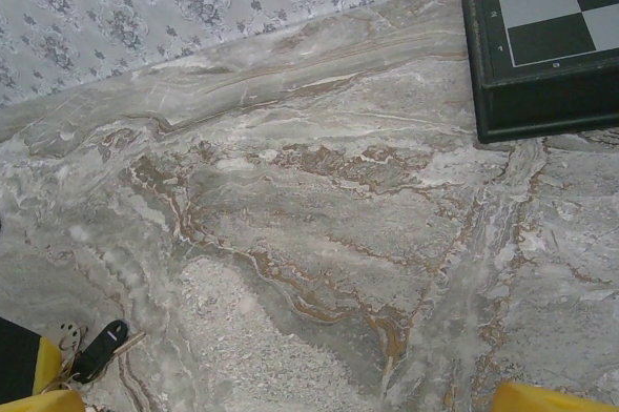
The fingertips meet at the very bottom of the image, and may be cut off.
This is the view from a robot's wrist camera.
The hand-frame displacement from the fingertips to the chessboard at (x=545, y=55) is 15.3 cm to the right, 7.5 cm up and 19.4 cm forward.
